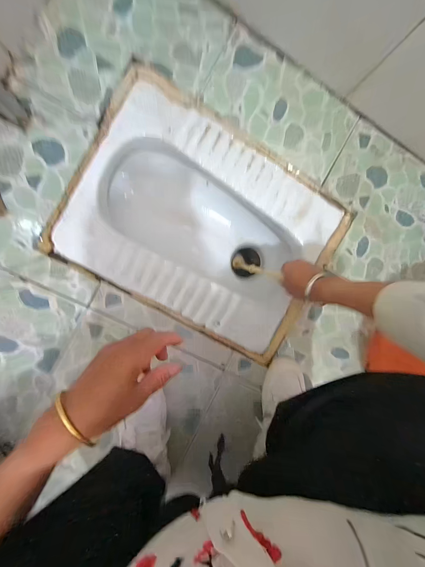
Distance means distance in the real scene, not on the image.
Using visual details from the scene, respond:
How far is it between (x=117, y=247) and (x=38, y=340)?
22.9 cm

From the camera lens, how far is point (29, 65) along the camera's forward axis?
0.40 m

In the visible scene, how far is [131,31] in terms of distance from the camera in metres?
0.42

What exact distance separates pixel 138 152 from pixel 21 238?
26.6 cm

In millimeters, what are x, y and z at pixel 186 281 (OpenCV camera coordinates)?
(-55, -4, 498)

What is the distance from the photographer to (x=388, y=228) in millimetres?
531

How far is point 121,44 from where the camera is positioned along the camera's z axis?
0.42m

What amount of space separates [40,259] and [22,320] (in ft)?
0.39

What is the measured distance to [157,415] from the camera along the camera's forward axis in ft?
1.47

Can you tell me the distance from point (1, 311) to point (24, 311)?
3.6 centimetres

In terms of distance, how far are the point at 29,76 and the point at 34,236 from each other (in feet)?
0.88

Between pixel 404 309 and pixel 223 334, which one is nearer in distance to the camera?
pixel 404 309

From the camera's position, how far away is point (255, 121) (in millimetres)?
473

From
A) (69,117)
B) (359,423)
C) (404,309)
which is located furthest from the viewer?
(69,117)

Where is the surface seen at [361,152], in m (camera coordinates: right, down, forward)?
(0.318, -0.279, 0.507)

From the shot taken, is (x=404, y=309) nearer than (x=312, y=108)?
Yes

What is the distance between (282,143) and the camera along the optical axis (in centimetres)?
48.5

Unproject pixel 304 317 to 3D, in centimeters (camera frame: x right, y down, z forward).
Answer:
(20.2, 7.5, 52.6)

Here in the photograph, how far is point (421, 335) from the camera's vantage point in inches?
9.29

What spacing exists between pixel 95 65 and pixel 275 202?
411mm

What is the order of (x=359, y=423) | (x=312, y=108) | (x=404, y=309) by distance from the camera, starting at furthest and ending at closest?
(x=312, y=108)
(x=359, y=423)
(x=404, y=309)

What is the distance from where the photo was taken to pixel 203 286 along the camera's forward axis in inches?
19.81
